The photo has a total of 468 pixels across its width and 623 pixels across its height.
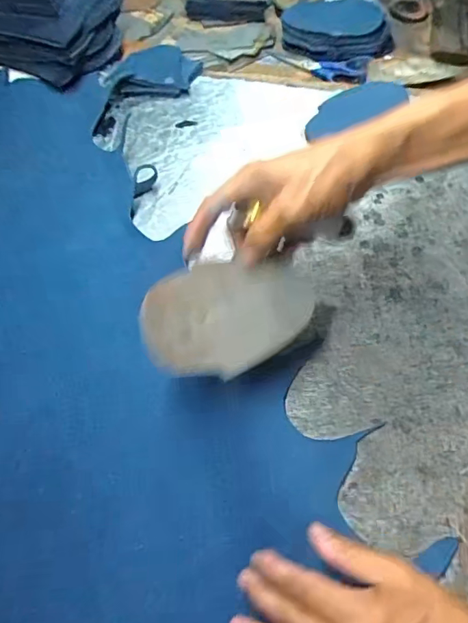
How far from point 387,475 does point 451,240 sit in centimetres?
24.8

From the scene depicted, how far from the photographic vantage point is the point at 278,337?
0.391 metres

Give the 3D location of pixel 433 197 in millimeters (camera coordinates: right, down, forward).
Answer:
(211, -121, 515)

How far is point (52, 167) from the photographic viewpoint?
2.015 ft

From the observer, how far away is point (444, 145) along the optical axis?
1.121 ft

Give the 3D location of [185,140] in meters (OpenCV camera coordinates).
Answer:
(-0.062, -0.218, 0.616)

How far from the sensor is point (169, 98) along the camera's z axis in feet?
2.139

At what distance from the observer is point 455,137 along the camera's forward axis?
338mm

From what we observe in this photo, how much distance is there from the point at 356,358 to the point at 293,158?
19.1cm

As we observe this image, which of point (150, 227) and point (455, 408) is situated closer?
point (455, 408)

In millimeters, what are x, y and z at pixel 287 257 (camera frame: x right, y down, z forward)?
(44, -44, 399)

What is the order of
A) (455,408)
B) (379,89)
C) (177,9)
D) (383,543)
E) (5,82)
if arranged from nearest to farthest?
(383,543) → (455,408) → (379,89) → (5,82) → (177,9)

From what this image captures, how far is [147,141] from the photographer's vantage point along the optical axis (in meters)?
0.622

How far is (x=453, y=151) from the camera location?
344mm

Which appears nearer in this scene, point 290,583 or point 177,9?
point 290,583

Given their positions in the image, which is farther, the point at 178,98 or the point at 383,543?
the point at 178,98

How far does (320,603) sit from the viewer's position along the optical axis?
0.293m

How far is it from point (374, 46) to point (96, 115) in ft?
1.292

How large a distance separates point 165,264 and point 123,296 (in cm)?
5.7

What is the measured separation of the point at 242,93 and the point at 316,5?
0.649 ft

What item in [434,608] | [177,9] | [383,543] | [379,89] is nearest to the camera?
[434,608]

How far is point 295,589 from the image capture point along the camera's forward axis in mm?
306

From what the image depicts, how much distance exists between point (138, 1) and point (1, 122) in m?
0.345
